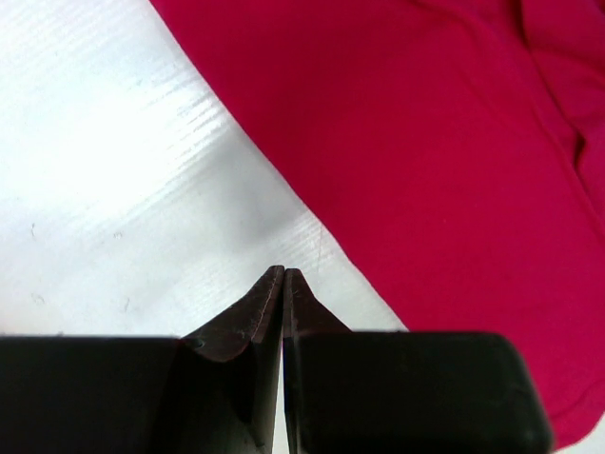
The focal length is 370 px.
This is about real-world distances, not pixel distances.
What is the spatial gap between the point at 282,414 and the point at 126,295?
15.7 cm

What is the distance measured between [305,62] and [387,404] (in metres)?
0.15

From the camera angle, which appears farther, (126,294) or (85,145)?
(126,294)

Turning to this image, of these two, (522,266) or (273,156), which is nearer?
(273,156)

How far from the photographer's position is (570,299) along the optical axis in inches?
8.81

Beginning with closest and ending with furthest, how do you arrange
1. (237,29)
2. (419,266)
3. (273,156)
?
(237,29) < (273,156) < (419,266)

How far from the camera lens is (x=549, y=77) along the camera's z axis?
0.569 feet

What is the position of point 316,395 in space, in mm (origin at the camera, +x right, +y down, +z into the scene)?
(1, 15, 32)

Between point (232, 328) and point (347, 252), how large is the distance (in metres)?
0.12

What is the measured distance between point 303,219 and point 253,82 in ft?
0.23

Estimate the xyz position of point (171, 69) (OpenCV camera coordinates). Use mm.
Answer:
(-56, -68, 160)

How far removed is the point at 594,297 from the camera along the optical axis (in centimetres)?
22.5

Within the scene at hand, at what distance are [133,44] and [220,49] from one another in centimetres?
3.6

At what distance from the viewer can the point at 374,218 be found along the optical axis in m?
0.19

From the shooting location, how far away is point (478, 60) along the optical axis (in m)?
0.17

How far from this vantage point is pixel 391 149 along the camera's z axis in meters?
0.18

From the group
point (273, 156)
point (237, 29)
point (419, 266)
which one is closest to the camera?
point (237, 29)

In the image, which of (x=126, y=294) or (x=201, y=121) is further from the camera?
(x=126, y=294)

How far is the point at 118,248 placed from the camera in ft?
0.60

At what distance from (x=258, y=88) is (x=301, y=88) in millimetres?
19

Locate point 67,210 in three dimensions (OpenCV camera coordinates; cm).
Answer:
(-11.1, -0.8, 17.3)

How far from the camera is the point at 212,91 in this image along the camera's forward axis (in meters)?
0.17

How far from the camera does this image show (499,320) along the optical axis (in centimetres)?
22.3
